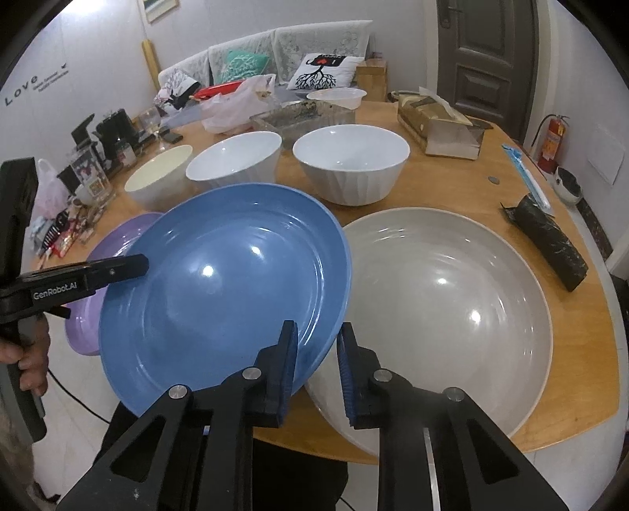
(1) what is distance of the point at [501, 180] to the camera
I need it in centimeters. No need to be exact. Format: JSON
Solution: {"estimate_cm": 26}
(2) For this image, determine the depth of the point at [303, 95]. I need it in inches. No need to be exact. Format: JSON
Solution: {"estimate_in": 37}
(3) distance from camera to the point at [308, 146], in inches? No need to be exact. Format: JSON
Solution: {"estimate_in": 10}
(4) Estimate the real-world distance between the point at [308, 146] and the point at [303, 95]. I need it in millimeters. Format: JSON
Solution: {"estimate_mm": 986}
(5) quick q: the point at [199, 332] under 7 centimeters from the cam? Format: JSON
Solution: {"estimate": false}
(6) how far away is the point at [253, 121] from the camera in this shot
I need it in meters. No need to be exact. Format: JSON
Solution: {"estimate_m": 0.39}
